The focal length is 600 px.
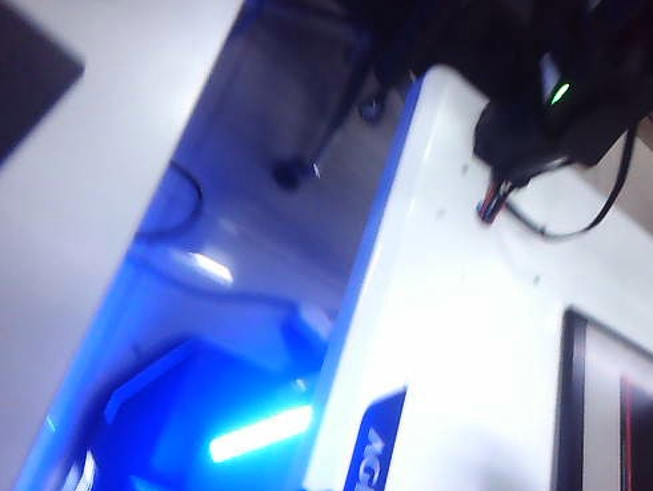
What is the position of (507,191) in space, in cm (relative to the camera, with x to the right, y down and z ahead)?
(13.9, -4.2, 45.8)

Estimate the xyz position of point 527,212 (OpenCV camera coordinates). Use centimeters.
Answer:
(17.1, -2.8, 50.6)

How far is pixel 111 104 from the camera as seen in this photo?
31.4 centimetres

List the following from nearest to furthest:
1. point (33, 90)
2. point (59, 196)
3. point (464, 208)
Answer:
1. point (33, 90)
2. point (59, 196)
3. point (464, 208)

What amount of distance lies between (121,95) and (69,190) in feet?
0.190

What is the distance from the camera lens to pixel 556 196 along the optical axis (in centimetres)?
53.8

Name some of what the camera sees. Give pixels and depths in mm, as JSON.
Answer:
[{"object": "green light", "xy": [560, 94], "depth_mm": 357}]

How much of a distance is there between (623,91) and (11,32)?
0.982ft

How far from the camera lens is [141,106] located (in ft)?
1.062

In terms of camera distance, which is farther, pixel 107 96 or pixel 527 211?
pixel 527 211

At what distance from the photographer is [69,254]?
28.8cm

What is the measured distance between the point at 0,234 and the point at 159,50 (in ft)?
0.421

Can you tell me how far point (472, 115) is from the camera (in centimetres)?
49.5

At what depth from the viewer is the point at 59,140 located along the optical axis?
0.295 m

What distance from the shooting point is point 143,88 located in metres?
0.326

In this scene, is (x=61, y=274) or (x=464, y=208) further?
(x=464, y=208)

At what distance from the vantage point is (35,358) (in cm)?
27.0

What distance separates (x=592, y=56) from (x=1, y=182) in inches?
11.97
